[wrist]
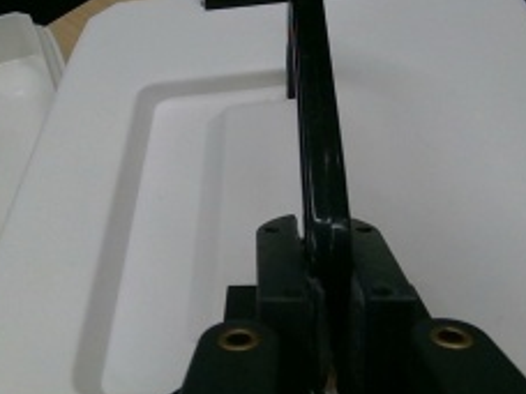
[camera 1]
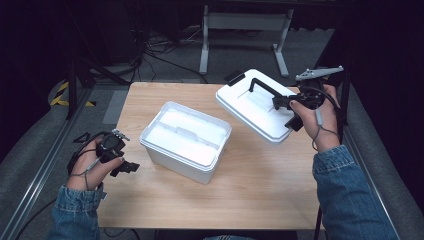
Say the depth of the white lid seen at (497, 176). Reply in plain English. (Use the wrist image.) Roughly 14.8 cm.
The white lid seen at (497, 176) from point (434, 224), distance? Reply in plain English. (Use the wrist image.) 2.8 cm or so.
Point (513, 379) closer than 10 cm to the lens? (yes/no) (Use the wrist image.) yes
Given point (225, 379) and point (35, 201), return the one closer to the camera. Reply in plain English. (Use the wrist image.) Pretty sure it's point (225, 379).
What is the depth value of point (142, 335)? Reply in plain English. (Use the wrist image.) Somewhere near 14.1 cm.
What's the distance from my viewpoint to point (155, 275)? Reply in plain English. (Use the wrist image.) About 16.0 cm from the camera.
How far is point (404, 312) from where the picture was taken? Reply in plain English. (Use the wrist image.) Roughly 6.9 cm from the viewpoint.
